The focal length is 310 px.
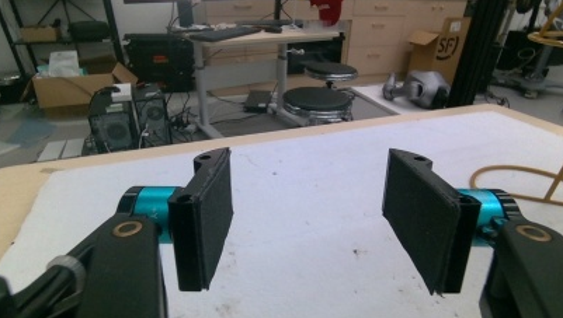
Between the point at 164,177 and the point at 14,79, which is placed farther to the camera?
the point at 14,79

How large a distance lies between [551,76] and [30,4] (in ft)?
17.16

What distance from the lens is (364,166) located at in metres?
0.42

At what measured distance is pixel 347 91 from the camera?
2939mm

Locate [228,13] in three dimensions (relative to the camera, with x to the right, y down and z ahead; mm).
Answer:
(-430, -1176, 2433)

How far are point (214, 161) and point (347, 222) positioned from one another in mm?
255

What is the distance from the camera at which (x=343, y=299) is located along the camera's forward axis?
24.2cm

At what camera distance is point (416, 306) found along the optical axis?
0.782 ft

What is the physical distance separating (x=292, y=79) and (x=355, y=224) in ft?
8.70

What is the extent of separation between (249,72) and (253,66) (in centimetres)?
4.7

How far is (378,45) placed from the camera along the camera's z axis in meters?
3.04

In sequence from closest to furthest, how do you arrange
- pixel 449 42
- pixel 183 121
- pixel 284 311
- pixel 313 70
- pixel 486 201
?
1. pixel 486 201
2. pixel 284 311
3. pixel 313 70
4. pixel 183 121
5. pixel 449 42

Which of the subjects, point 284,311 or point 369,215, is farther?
point 369,215

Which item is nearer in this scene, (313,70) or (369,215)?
(369,215)

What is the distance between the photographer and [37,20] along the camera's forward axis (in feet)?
8.40

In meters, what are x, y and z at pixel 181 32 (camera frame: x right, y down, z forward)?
(-0.497, -0.630, 1.505)

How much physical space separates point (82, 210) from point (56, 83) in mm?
2304

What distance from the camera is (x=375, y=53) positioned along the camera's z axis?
3.07 m

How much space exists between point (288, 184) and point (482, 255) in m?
0.21

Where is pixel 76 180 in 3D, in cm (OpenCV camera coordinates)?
(-25.9, 2.7, 38.0)

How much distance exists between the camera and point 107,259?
0.06m

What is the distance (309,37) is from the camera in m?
1.61

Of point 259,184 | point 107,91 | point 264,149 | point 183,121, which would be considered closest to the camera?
point 259,184
